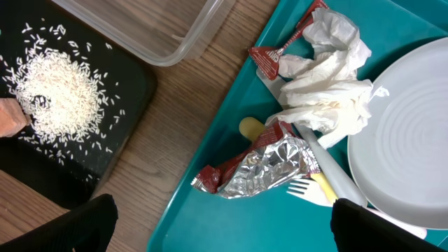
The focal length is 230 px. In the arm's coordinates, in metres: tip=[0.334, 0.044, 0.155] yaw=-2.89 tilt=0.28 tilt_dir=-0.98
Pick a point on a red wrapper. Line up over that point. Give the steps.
Red wrapper: pixel (213, 177)
Spot straight below the gripper: (238, 130)
Error right in the image ≈ -0.022 m
Error up in the image ≈ -0.040 m
Image right, in the arm's axes = (cos(yaw), sin(yaw)) = (cos(-2.89), sin(-2.89)) = (-0.969, -0.249)
Image up, in the arm's axes = (-sin(yaw), cos(yaw)) = (0.249, -0.969)
Move = error right * image right + error up * image up = -0.022 * (-0.969, -0.249) + (-0.040) * (0.249, -0.969) = (0.011, 0.044) m
Target = tip + move = (0.334, 0.044) + (0.011, 0.044) = (0.345, 0.088) m
Distance to move = sqrt(0.011^2 + 0.044^2) = 0.045 m
Lined up to begin with (within 0.02 m)? 0.045 >= 0.02, so no
